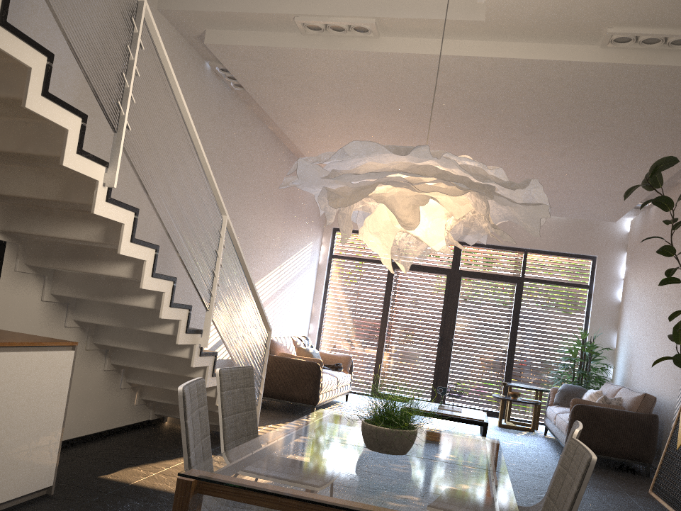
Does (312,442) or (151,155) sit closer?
(312,442)

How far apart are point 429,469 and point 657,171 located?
3.81 metres

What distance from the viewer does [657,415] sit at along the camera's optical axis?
689 cm

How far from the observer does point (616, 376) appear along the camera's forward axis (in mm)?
9783

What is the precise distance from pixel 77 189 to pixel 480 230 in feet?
6.82

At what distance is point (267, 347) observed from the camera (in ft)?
19.7

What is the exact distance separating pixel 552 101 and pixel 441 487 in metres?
4.45

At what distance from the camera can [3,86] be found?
278cm

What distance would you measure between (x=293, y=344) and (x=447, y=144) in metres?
3.62

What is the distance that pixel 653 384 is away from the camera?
784cm

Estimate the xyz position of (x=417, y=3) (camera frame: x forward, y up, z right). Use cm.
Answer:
(481, 189, 57)

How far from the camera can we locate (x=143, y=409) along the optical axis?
18.7ft

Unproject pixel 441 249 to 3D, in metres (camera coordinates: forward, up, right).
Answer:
(2.55, 0.02, 0.41)

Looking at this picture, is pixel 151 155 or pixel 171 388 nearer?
pixel 151 155

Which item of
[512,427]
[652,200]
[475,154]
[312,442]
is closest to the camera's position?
[312,442]

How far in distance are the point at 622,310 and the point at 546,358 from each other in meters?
1.44

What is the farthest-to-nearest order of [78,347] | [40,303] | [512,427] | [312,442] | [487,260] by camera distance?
1. [487,260]
2. [512,427]
3. [78,347]
4. [40,303]
5. [312,442]

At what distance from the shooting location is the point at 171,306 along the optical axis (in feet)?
13.5

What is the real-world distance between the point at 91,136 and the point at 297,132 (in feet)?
11.2

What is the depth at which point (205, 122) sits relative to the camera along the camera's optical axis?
6350mm

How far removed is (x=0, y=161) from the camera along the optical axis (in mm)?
3368

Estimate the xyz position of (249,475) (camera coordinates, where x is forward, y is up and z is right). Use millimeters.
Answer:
(1887, -674, -278)

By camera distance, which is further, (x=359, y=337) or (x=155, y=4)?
(x=359, y=337)
